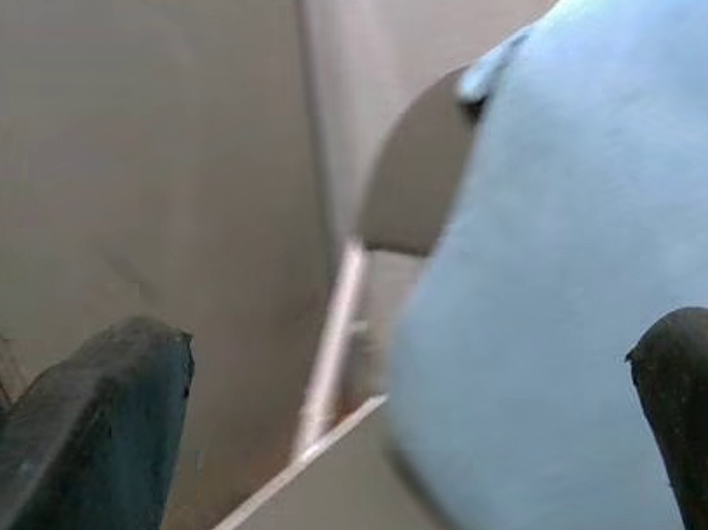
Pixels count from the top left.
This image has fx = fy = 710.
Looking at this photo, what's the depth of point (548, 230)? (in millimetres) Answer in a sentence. In camera coordinates, point (548, 230) has a depth of 485 mm.
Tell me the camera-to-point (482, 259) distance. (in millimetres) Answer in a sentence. From the lens, point (482, 259) is about 533 mm away.
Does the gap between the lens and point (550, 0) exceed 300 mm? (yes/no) Yes
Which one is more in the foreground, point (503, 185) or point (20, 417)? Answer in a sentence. In the depth comparison of point (503, 185) and point (20, 417), the closer one is point (20, 417).
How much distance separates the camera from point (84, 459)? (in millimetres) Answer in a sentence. In this image, the depth of point (84, 459) is roughly 67 mm.
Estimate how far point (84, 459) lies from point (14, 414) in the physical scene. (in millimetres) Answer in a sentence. The segment joining point (14, 414) and point (84, 459) has a length of 9 mm.
